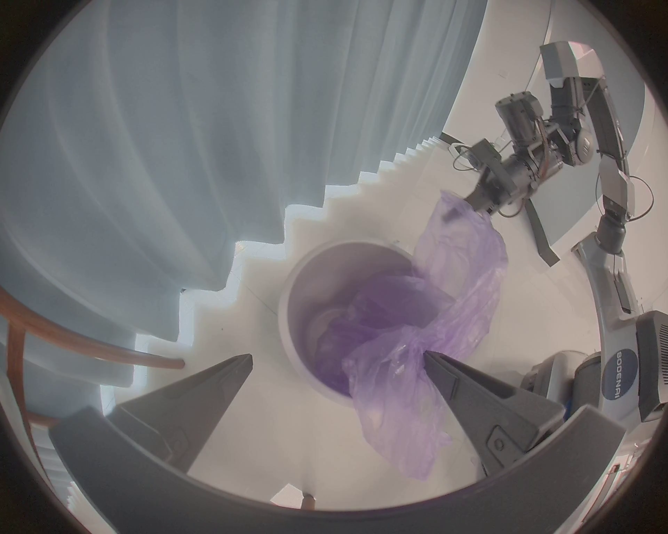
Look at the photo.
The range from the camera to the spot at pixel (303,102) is 35 cm.
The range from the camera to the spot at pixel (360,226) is 68 cm.
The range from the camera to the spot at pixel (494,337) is 47 cm.
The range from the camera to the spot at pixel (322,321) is 43 cm.
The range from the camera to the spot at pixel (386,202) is 76 cm.
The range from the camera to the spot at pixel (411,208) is 75 cm.
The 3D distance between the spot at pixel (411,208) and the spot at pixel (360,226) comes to 28 cm.
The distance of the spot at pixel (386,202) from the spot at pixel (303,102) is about 53 cm.
